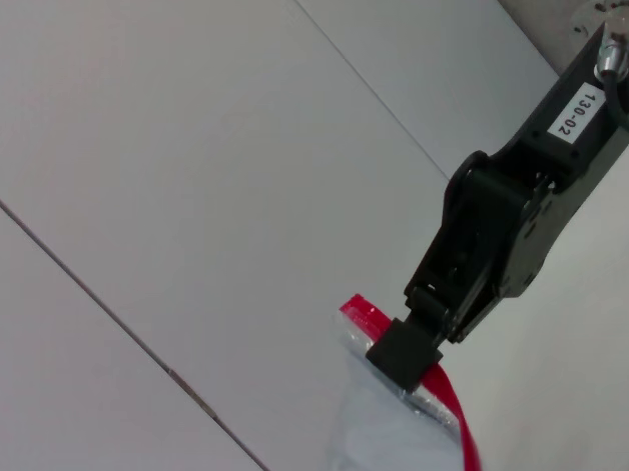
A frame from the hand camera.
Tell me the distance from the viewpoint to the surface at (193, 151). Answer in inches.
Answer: 18.6 inches
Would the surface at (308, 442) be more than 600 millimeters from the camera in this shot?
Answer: No
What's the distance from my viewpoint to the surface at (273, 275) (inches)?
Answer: 18.6 inches
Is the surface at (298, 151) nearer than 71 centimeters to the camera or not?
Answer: Yes
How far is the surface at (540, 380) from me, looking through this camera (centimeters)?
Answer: 41.5 centimeters
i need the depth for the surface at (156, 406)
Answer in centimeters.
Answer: 38.7 centimeters
